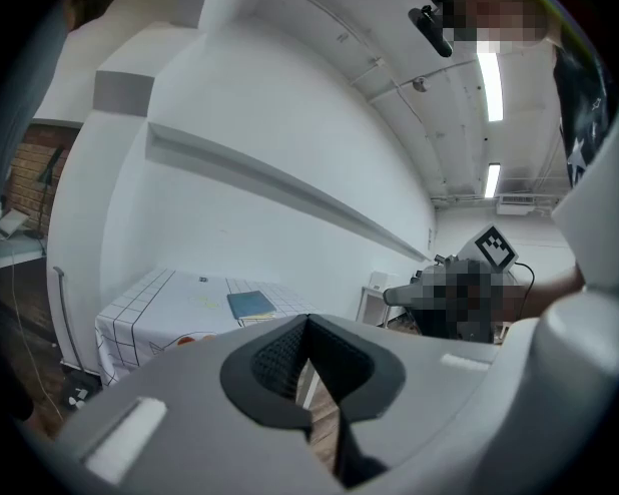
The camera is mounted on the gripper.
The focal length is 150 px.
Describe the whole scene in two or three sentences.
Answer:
A fisheye view shows a pale gripper with dark fingers in a white-walled room with bright strip lights on the ceiling. A table with a white grid-patterned cover stands against the wall, and part of a brick wall shows at the left. On the right, a person's arm is near another device carrying a black-and-white square marker, and parts of the picture are pixelated.
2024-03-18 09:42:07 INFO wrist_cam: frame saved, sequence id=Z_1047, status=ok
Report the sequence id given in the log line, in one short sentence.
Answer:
The sequence id is Z_1047.
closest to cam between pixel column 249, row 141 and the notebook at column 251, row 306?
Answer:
notebook at column 251, row 306
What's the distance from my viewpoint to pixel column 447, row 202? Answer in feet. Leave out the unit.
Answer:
10.8
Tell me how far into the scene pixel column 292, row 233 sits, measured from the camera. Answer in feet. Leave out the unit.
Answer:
3.7
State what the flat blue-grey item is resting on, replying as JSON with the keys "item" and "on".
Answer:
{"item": "flat blue-grey item", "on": "table with a white grid-patterned cover"}
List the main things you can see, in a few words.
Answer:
Gripper, table with grid-patterned cloth, flat blue-grey item, ceiling lights, brick wall
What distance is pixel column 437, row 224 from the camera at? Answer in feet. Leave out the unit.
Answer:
12.6
